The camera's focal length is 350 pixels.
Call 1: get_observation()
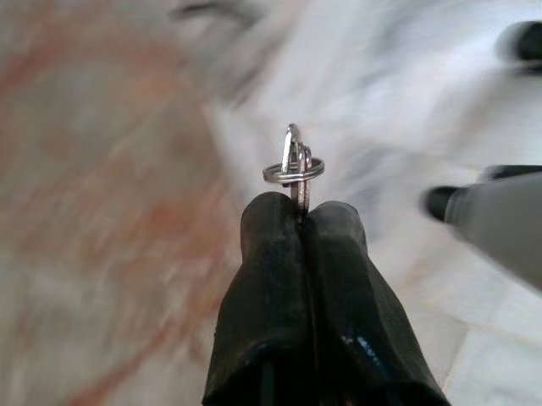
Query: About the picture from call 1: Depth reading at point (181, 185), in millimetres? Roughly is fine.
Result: 443 mm.
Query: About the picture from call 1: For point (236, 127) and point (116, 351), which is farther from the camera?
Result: Point (236, 127).
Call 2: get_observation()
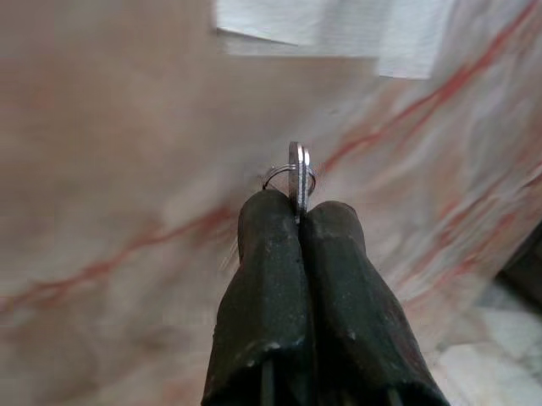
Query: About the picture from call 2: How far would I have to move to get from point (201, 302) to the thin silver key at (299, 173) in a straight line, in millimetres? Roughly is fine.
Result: 85 mm.
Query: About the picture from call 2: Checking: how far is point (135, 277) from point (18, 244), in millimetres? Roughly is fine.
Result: 39 mm.
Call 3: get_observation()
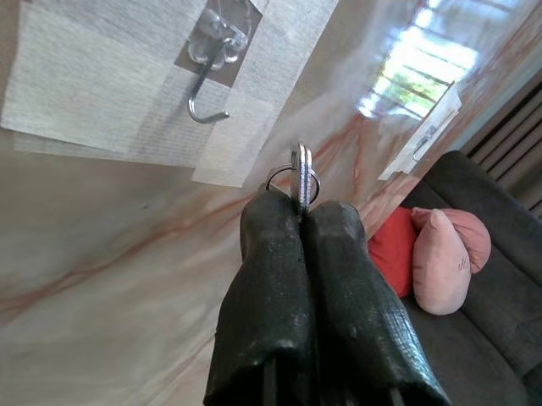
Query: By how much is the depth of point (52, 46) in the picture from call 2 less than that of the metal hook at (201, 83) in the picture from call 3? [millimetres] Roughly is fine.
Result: 31 mm.
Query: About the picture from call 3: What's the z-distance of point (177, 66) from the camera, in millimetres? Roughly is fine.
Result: 90 mm.
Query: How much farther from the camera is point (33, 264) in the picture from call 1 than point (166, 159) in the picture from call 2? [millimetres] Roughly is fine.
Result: 170 mm.
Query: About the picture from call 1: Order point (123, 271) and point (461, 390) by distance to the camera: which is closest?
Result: Point (123, 271).
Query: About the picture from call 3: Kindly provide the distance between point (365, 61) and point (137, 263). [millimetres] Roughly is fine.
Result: 135 mm.
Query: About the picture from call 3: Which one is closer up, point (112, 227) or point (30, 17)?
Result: Point (30, 17).
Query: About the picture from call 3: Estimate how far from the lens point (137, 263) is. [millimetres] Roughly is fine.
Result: 141 mm.
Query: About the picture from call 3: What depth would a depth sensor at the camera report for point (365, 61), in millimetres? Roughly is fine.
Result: 159 mm.
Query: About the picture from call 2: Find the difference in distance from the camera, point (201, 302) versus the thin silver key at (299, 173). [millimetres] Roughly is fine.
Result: 54 mm.
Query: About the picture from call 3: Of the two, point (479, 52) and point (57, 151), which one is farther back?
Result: Point (479, 52).
